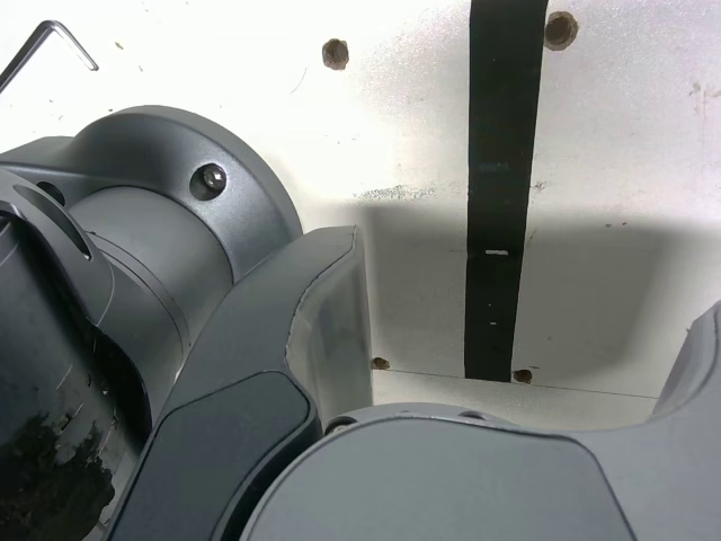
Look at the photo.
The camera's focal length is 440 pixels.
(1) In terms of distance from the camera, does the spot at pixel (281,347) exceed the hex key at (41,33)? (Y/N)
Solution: N
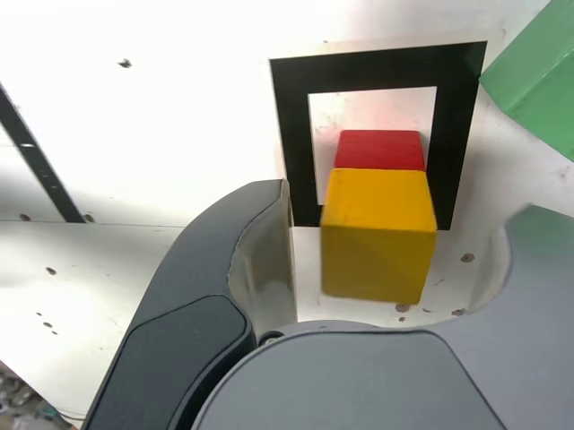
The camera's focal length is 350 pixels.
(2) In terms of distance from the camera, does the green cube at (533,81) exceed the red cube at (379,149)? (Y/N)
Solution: N
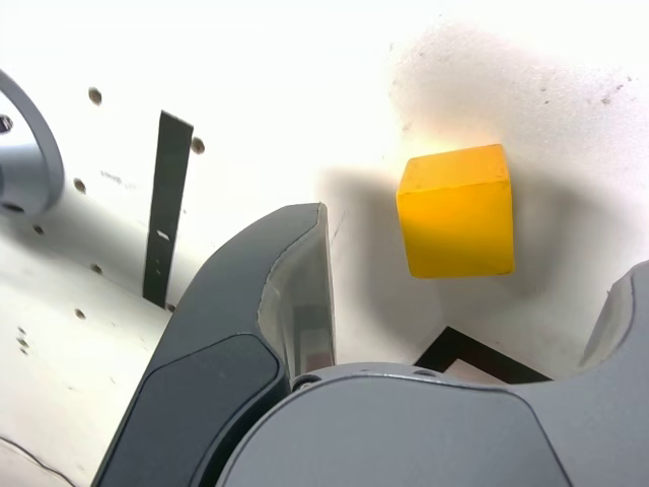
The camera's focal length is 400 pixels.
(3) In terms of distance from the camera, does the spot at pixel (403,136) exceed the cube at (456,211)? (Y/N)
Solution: Y
